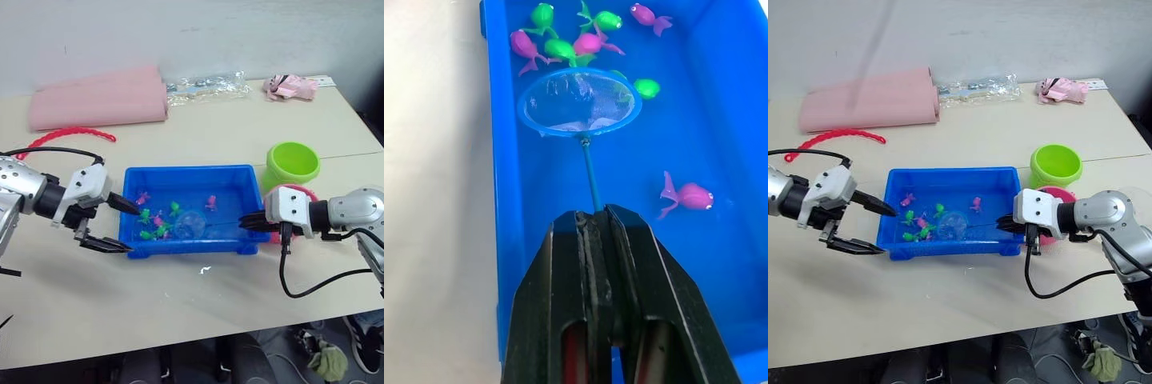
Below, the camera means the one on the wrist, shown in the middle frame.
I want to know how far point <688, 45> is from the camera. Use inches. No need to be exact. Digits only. 11
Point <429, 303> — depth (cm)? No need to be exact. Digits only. 19
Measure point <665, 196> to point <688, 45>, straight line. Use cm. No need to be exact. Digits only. 15
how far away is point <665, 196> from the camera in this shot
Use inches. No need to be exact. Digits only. 8
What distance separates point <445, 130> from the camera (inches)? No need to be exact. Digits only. 9
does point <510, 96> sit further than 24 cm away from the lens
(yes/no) No.
